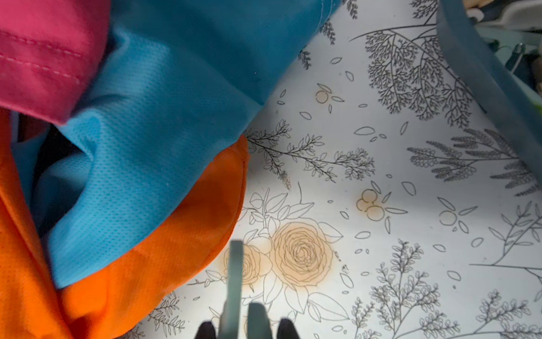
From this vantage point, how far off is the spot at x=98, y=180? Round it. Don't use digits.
four inches
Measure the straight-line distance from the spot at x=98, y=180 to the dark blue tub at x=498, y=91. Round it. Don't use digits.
six inches
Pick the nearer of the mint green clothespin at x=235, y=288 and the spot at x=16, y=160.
the mint green clothespin at x=235, y=288
